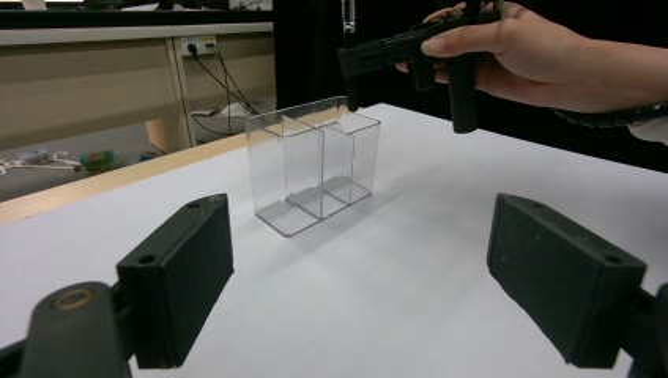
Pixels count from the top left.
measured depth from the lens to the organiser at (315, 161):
305 millimetres
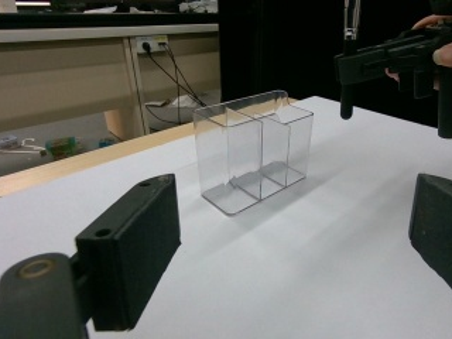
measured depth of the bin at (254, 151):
308 millimetres
